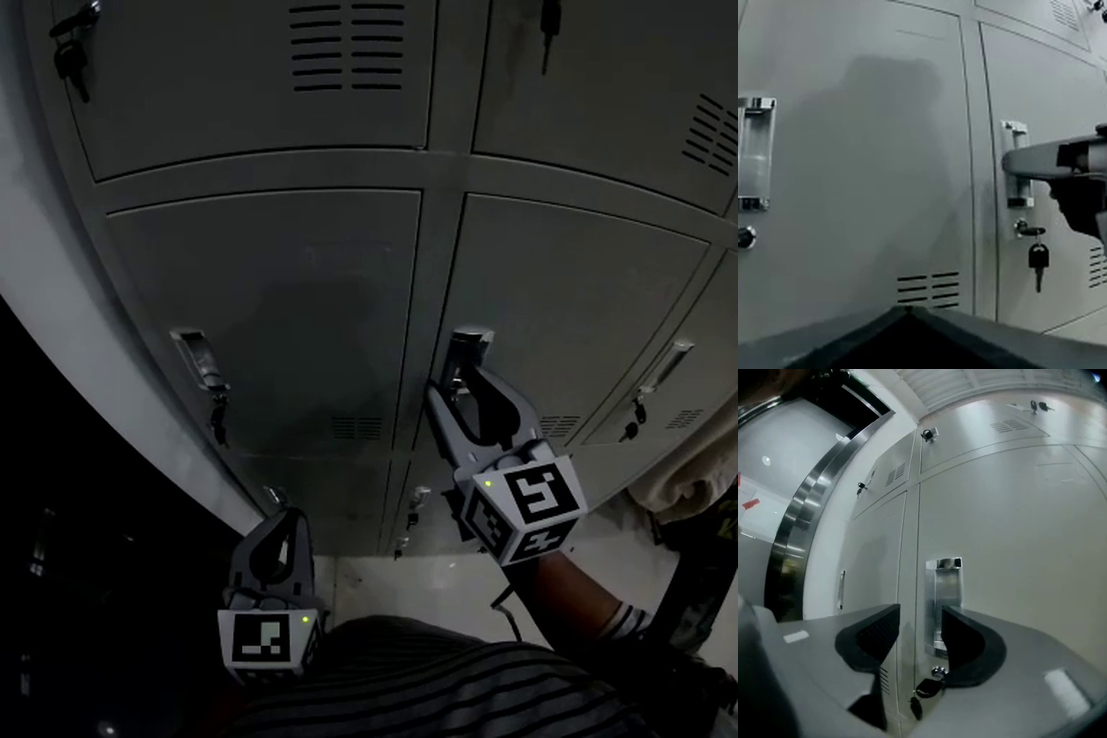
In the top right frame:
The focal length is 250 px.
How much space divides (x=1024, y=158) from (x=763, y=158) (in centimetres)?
24.2

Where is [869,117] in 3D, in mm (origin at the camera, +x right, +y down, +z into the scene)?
(-51, -66, 238)

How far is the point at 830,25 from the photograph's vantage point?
234 mm

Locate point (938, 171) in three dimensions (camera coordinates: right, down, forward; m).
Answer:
(0.016, -0.013, 0.256)

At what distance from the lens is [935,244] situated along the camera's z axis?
24.5 cm

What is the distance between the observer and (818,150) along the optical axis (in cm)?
21.6

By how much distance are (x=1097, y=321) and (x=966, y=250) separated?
281 mm

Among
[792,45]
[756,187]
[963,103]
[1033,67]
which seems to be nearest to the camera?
[756,187]

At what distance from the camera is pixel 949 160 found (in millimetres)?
263

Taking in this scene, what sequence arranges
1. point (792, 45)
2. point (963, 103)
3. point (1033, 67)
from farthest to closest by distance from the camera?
point (1033, 67), point (963, 103), point (792, 45)

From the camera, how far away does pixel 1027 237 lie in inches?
11.33

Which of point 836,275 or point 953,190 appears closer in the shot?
point 836,275

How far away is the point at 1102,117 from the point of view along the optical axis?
37.9 cm

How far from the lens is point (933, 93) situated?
0.873 feet

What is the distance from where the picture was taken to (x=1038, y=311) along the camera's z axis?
0.925 ft

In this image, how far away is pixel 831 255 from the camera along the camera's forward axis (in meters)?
0.209

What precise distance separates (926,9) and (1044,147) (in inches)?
8.73

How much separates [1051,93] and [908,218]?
277mm

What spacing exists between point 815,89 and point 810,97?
0.010 metres

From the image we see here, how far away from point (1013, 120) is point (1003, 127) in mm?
20

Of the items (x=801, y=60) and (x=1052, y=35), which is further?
(x=1052, y=35)

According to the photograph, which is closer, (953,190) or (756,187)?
(756,187)

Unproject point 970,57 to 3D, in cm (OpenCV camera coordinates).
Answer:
(6.0, -15.8, 29.2)
